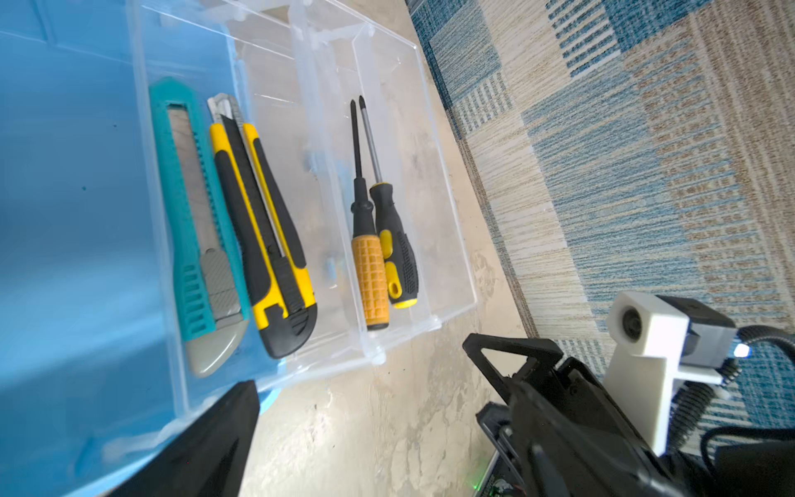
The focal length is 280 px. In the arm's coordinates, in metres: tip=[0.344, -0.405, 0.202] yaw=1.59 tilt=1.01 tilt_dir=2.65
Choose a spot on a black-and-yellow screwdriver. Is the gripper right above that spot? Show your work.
Black-and-yellow screwdriver: at (396, 247)
Spot straight below the gripper: (282, 381)
Offset right in the image ~ 0.052 m
Offset up in the image ~ 0.076 m
Image right, in the arm's axes = (cos(yaw), sin(yaw)) = (cos(1.59), sin(1.59)) = (-0.019, 1.000)
Image up, in the arm's axes = (-sin(yaw), cos(yaw)) = (-1.000, -0.019)
Move = offset right * image right + offset up * image up = 0.052 * (-0.019, 1.000) + 0.076 * (-1.000, -0.019) = (-0.077, 0.051) m
New position = tip + move = (0.344, -0.405) + (-0.077, 0.051) = (0.267, -0.354) m
Length of the move = sqrt((-0.077)**2 + 0.051**2) = 0.092 m
Lined up (within 0.02 m)? 0.092 >= 0.02, so no
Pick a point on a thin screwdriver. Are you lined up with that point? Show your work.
Thin screwdriver: at (368, 257)
Spot straight below the gripper: (282, 381)
Offset right in the image ~ 0.032 m
Offset up in the image ~ 0.066 m
Image right, in the arm's axes = (cos(yaw), sin(yaw)) = (cos(1.59), sin(1.59)) = (-0.019, 1.000)
Image up, in the arm's axes = (-sin(yaw), cos(yaw)) = (-1.000, -0.019)
Move = offset right * image right + offset up * image up = 0.032 * (-0.019, 1.000) + 0.066 * (-1.000, -0.019) = (-0.067, 0.031) m
New position = tip + move = (0.344, -0.405) + (-0.067, 0.031) = (0.277, -0.374) m
Length of the move = sqrt((-0.067)**2 + 0.031**2) = 0.074 m
Lined up (within 0.02 m)? 0.074 >= 0.02, so no
